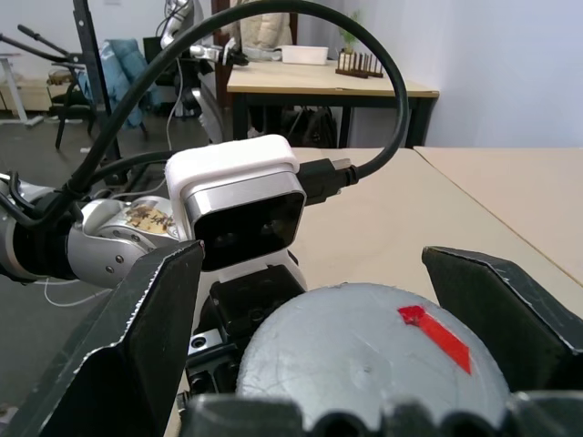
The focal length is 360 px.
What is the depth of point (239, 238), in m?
0.134
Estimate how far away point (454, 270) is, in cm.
8.8
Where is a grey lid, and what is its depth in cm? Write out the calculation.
Pixel: (364, 363)
Edge pixels: (242, 359), (493, 359)
Span in the image = 493 - 242 = 251 px
Physical span ≈ 4.6 cm
Distance from the camera = focal length × physical span / span in the image = 360 × 4.6 / 251 = 6.6 cm
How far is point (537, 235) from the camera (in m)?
0.434
